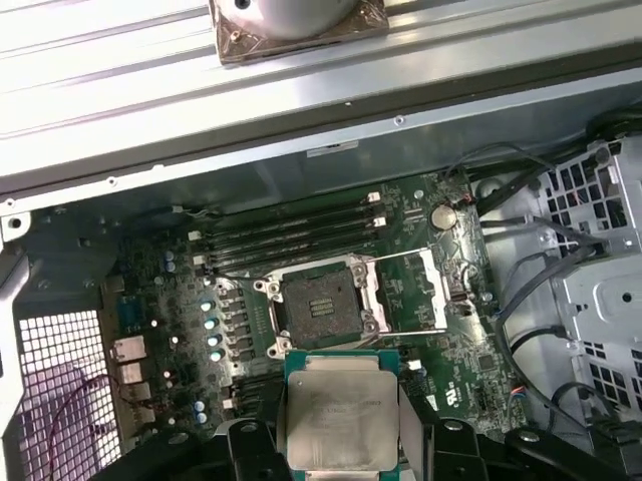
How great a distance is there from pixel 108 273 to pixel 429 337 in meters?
0.260

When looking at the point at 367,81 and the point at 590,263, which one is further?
the point at 367,81

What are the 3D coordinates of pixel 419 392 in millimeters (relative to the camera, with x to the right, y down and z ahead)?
(37, 53, 144)

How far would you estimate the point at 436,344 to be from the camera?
0.323 meters

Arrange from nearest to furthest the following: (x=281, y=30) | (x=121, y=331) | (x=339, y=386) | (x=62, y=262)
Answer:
(x=339, y=386) → (x=62, y=262) → (x=121, y=331) → (x=281, y=30)

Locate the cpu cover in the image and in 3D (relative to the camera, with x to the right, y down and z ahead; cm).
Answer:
(420,291), at (8.4, 3.8, 32.6)

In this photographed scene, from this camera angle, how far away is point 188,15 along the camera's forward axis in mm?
375

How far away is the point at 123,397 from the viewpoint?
0.985 feet

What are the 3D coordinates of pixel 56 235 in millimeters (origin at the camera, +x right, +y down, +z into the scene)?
(-149, -5, 224)

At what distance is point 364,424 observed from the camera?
0.499 feet

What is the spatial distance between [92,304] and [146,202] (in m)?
0.092

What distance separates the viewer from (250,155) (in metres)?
0.186

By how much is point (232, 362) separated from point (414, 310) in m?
0.155

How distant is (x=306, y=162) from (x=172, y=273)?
163 millimetres

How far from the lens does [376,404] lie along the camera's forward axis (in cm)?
15.2

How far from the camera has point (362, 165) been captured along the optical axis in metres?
0.278

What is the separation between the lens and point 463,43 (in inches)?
14.39

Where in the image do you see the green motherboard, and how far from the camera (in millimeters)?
(456, 351), 322 millimeters
